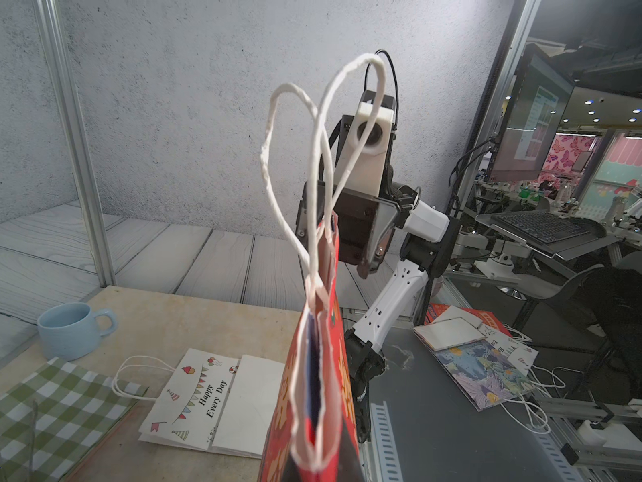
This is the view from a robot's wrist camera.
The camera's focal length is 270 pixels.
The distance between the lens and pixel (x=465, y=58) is 634 millimetres.
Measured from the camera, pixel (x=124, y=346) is 606 millimetres away.
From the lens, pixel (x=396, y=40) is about 623 millimetres away.
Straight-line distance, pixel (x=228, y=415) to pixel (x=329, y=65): 737 millimetres.
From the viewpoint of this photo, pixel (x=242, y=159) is 719 millimetres away.
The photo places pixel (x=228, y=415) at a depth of 509 millimetres.
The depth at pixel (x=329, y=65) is 641 millimetres.
